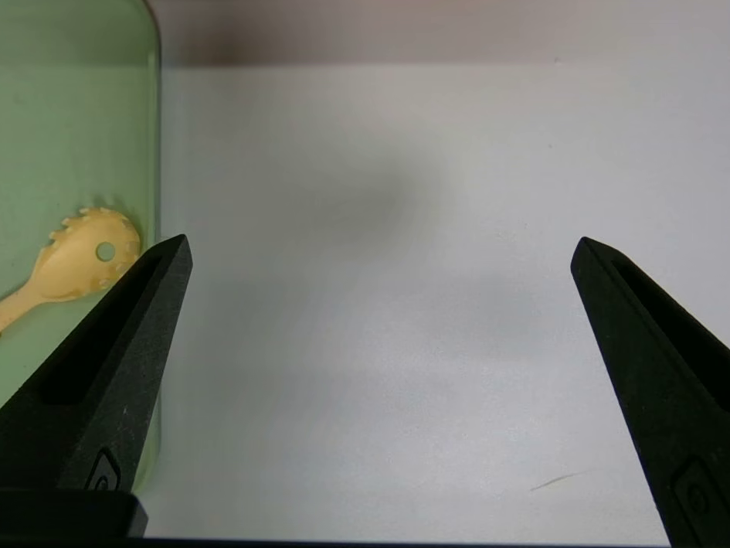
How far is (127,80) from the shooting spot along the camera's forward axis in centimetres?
24.7

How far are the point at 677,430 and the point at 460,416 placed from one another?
0.602 feet

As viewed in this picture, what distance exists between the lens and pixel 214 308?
0.252 m

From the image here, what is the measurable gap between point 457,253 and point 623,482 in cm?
14.1

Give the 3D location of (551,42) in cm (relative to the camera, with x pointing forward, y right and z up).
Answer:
(25.2, 9.1, 11.4)

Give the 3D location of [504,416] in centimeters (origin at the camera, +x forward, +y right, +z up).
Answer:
(25.5, 6.9, -7.1)

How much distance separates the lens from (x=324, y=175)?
0.251m

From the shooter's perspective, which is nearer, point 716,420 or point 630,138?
point 716,420

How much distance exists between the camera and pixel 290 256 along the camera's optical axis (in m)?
0.252

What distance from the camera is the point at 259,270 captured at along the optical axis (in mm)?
252

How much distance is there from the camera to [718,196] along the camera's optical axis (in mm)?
254

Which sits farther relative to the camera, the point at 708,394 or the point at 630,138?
the point at 630,138

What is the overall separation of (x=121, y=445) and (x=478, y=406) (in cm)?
20.3

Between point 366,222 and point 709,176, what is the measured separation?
169mm

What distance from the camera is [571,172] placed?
253 millimetres

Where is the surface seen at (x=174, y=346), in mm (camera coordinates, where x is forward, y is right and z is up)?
(252, -98, -37)

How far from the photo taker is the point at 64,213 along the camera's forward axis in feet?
0.812

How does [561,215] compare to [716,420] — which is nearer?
[716,420]

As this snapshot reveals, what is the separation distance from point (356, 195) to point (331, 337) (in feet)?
0.237

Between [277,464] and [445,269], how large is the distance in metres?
0.131

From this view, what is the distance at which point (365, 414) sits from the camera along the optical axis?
254 mm
